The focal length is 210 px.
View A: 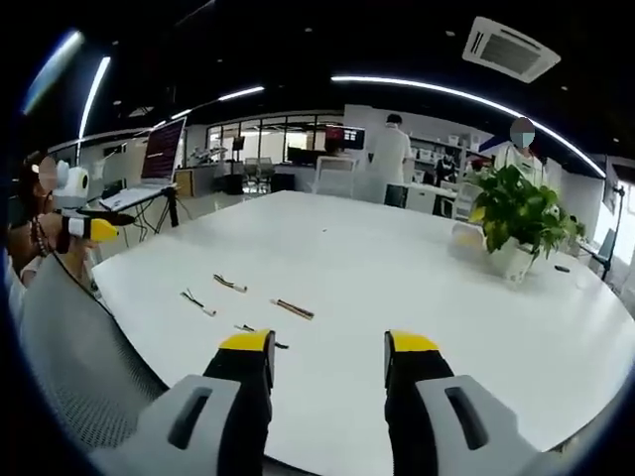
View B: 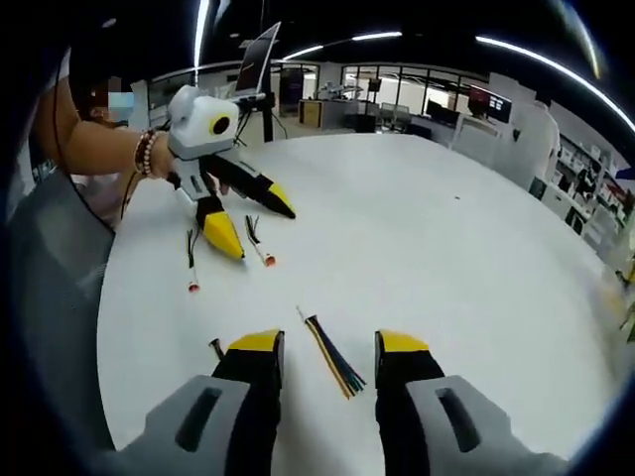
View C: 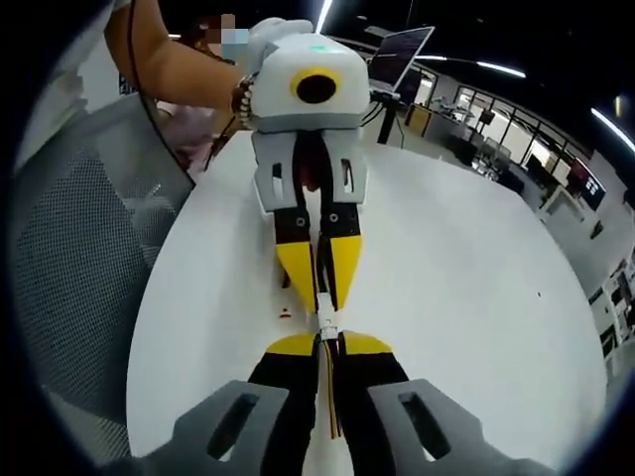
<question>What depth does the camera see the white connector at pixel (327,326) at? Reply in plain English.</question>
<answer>The depth of the white connector at pixel (327,326) is 0.13m.</answer>
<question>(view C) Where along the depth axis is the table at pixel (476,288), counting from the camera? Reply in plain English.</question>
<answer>Measured from the camera, the table at pixel (476,288) is 0.22m away.</answer>
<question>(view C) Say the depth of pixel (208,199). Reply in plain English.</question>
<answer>The distance from the camera to pixel (208,199) is 0.25m.</answer>
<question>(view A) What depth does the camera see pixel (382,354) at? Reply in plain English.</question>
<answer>Along the camera's viewing axis, pixel (382,354) is 0.26m out.</answer>
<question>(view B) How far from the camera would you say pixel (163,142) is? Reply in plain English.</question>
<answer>Relative to the camera, pixel (163,142) sits at a depth of 0.18m.</answer>
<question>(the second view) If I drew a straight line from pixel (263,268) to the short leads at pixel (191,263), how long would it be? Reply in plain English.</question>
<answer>The real-world distance between pixel (263,268) and the short leads at pixel (191,263) is approximately 0.08m.</answer>
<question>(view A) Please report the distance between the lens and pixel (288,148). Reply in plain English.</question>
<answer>Measured from the camera, pixel (288,148) is 5.01m away.</answer>
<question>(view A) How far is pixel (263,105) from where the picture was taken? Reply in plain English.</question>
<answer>The z-distance from the camera to pixel (263,105) is 5.01m.</answer>
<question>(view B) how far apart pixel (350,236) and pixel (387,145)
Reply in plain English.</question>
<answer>The distance from pixel (350,236) to pixel (387,145) is 0.54m.</answer>
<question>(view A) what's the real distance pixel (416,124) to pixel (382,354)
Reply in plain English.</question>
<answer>A string stretched from pixel (416,124) to pixel (382,354) would measure 5.93m.</answer>
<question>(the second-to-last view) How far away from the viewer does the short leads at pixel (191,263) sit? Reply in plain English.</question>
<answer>The short leads at pixel (191,263) lies at roughly 0.19m from the camera.</answer>
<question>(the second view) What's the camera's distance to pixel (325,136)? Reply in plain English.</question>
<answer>Pixel (325,136) has a depth from the camera of 0.67m.</answer>
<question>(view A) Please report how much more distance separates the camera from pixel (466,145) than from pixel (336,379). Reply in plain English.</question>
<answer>Compared with pixel (336,379), pixel (466,145) is farther from the lens by 4.12m.</answer>
